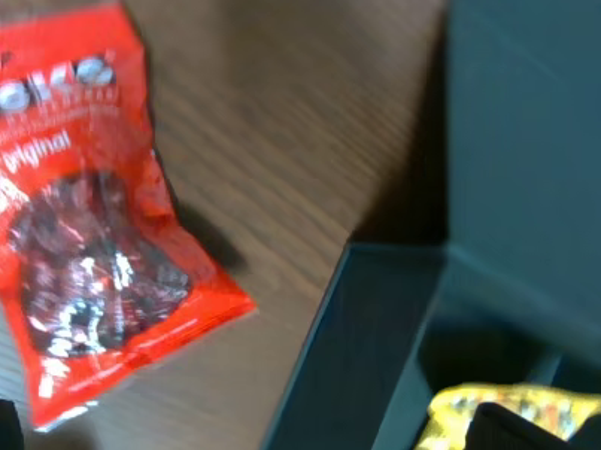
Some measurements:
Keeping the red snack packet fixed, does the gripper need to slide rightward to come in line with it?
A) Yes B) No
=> B) No
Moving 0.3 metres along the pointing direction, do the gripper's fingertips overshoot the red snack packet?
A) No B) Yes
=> B) Yes
